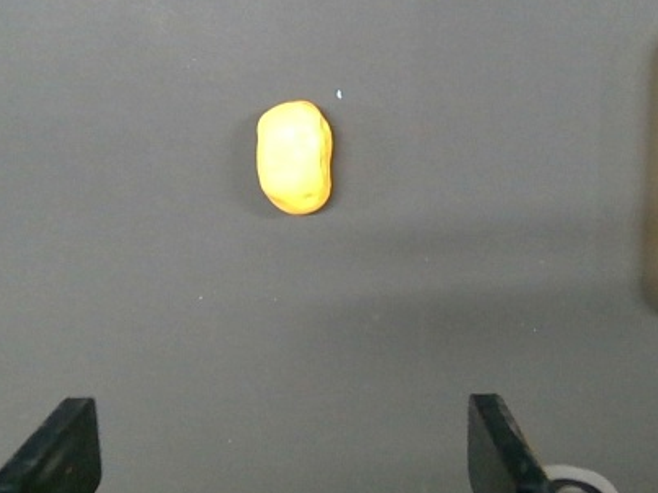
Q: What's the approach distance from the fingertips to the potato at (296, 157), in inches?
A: around 13.5 in
